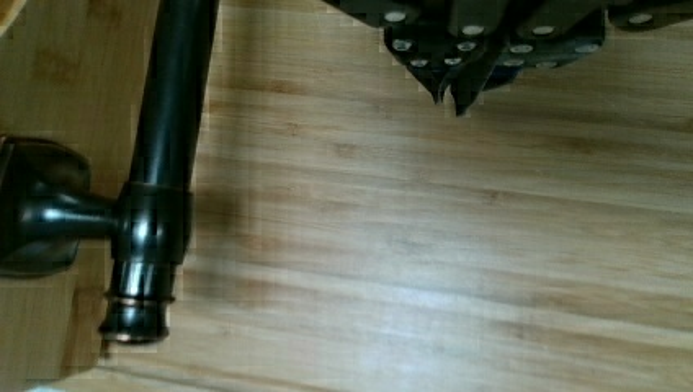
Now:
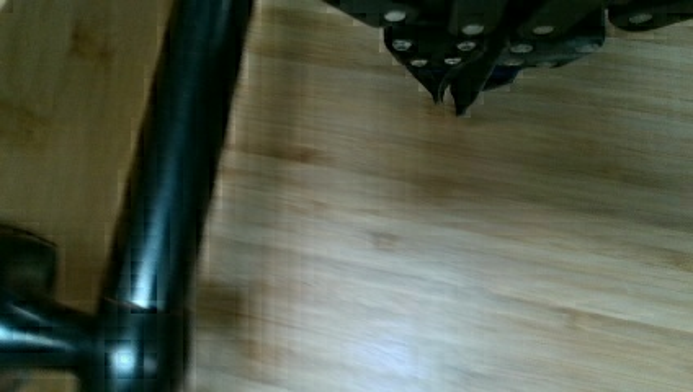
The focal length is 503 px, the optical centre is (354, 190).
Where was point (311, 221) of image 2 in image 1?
[286, 139]
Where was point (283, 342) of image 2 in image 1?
[271, 233]
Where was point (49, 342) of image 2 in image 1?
[88, 217]
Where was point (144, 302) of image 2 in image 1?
[154, 185]
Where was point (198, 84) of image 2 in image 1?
[180, 27]
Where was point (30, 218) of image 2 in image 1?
[70, 139]
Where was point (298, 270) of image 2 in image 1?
[278, 178]
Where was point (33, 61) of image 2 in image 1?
[60, 21]
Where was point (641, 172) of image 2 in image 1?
[547, 78]
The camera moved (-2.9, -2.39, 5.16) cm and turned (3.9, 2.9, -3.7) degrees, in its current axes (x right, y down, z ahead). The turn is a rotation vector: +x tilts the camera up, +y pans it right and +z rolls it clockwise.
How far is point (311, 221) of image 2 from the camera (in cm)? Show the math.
Match in image 1: (286, 139)
Lens distortion: small
With the camera's turn undone = (286, 139) rotated by (-3.9, -2.9, 3.7) degrees = (263, 168)
Disparity in y = 168 - 221 = -53 px
Pixels from centre = 168 - 190 = -22 px
Depth = (focal length * move down - pixels from centre * move ahead) / disparity = (503 * (-2.39) - (-22) * 5.16) / (-53) = (-1202.17 - (-113.52)) / (-53) = -1088.65 / (-53) = 20.5 cm
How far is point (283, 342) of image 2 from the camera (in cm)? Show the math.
Match in image 1: (271, 233)
Lens distortion: small
With the camera's turn undone = (271, 233) rotated by (-3.9, -2.9, 3.7) degrees = (240, 262)
Disparity in y = 262 - 342 = -80 px
Pixels from centre = 262 - 190 = 72 px
Depth = (focal length * move down - pixels from centre * move ahead) / disparity = (503 * (-2.39) - 72 * 5.16) / (-80) = (-1202.17 - 371.52) / (-80) = -1573.69 / (-80) = 19.7 cm
